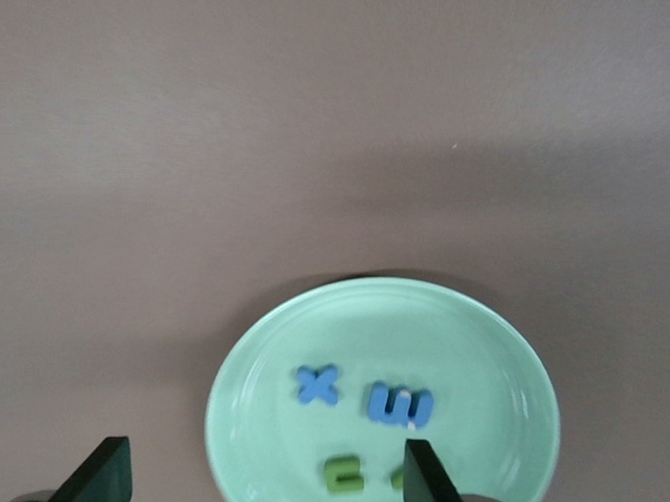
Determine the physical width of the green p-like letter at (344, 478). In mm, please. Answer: 22 mm
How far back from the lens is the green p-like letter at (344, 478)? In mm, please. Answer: 297 mm
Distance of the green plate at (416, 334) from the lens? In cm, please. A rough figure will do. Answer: 27 cm
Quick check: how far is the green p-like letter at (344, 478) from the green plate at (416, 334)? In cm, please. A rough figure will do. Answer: 11 cm
